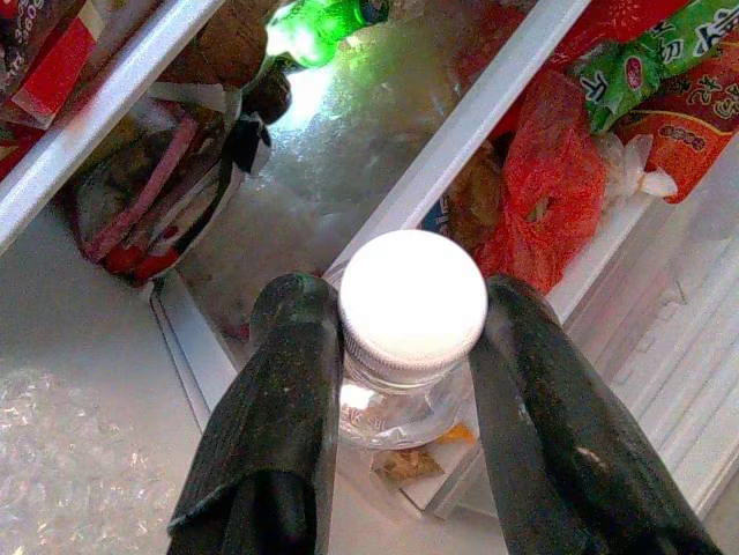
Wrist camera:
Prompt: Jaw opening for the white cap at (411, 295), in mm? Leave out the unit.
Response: 28

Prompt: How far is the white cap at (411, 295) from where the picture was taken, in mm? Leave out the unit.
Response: 88

